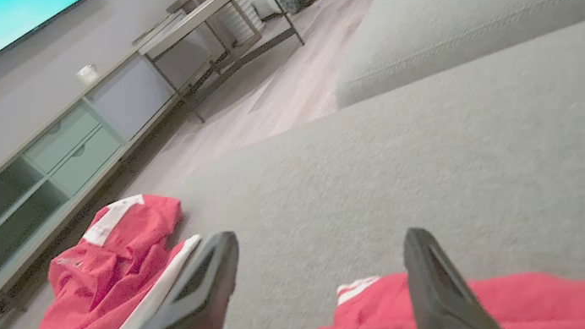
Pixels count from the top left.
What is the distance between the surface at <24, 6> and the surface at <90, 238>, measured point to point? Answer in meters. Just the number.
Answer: 2.485
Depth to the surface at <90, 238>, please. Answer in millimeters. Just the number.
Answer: 427
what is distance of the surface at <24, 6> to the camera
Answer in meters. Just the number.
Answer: 2.381
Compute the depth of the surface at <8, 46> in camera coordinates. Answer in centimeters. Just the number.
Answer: 226.4
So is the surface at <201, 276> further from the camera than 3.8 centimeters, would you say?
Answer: yes
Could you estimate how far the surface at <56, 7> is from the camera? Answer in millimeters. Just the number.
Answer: 2518
